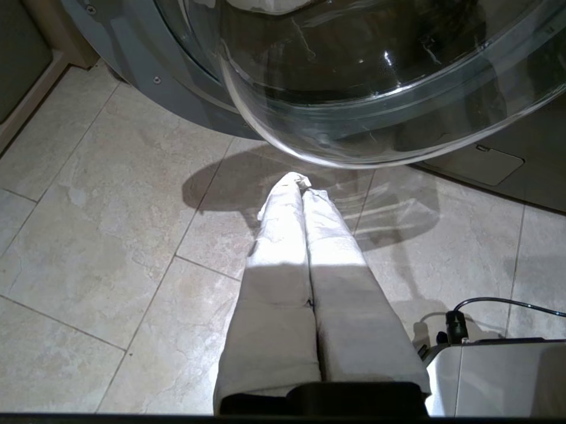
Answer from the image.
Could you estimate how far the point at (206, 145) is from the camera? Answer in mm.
Maybe 901 millimetres.
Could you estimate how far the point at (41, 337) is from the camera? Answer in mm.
Maybe 714 millimetres.
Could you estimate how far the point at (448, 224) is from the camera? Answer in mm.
Maybe 850 millimetres.
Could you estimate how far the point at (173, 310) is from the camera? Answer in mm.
Maybe 747 millimetres.
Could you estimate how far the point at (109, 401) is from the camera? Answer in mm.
Maybe 674 millimetres.
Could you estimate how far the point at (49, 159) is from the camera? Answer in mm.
Maybe 867 millimetres.
